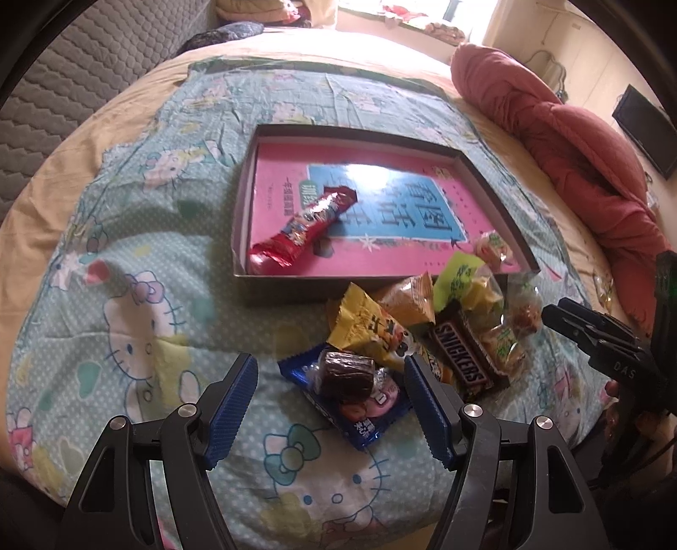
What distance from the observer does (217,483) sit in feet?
0.370

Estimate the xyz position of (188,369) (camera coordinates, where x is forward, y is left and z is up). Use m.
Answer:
(0.138, 0.089, -0.049)

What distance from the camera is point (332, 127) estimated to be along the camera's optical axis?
280mm

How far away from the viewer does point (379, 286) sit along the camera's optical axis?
0.178 meters

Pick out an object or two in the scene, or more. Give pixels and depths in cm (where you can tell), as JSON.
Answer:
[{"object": "brown cake", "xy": [347, 372], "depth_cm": 12.9}, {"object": "blue packet", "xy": [359, 416], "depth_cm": 13.8}, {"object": "Hello Kitty sheet", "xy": [139, 321], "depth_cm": 14.6}, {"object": "shallow box", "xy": [243, 236], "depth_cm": 19.2}, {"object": "round wrapped cake", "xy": [492, 248], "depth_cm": 22.6}, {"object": "red quilt", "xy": [584, 152]}]

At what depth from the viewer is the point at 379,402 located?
14.3 cm

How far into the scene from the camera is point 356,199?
228mm

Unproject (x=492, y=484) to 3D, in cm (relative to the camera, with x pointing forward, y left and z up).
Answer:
(4.2, -3.9, -4.8)

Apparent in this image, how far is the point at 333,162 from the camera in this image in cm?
28.1

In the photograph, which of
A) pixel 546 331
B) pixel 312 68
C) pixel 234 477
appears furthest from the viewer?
pixel 312 68

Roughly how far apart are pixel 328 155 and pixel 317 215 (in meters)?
0.140

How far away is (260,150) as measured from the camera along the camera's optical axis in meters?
0.268

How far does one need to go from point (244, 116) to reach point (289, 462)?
42.2cm

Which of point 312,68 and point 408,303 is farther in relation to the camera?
point 312,68

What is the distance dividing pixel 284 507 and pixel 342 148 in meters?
0.365

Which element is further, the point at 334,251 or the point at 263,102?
the point at 263,102

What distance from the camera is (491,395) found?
0.175m

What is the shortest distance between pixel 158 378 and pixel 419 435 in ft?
0.575
